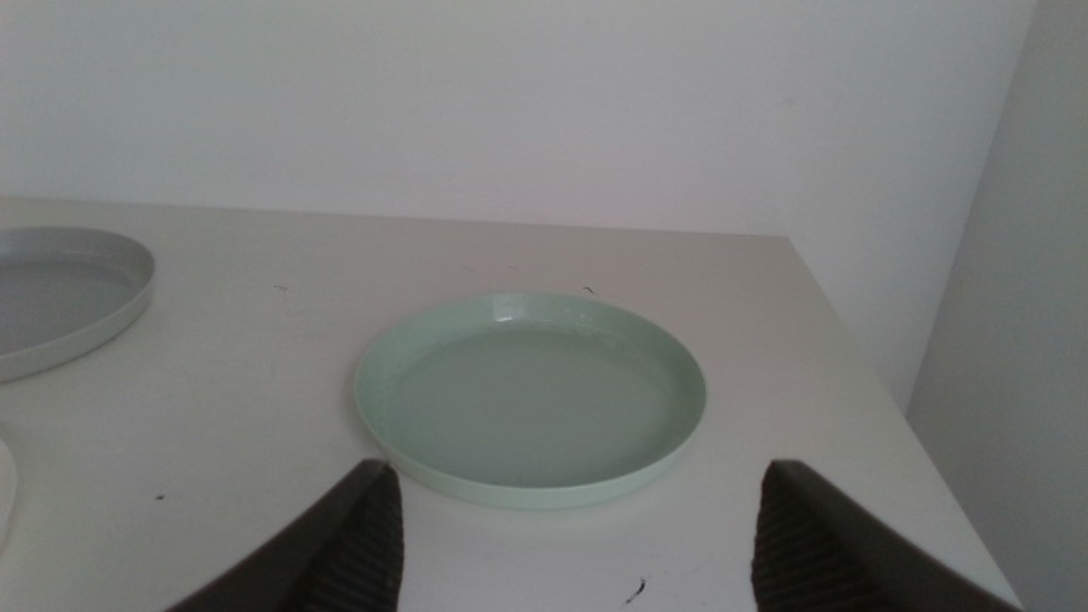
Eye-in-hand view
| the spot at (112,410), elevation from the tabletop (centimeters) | 0.0 |
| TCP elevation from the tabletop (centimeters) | 16.4 |
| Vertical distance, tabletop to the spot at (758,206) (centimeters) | 2.6 |
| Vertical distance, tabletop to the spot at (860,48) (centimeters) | 15.5 |
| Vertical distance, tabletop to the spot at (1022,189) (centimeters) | 6.9 |
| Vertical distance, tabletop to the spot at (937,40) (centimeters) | 16.5 |
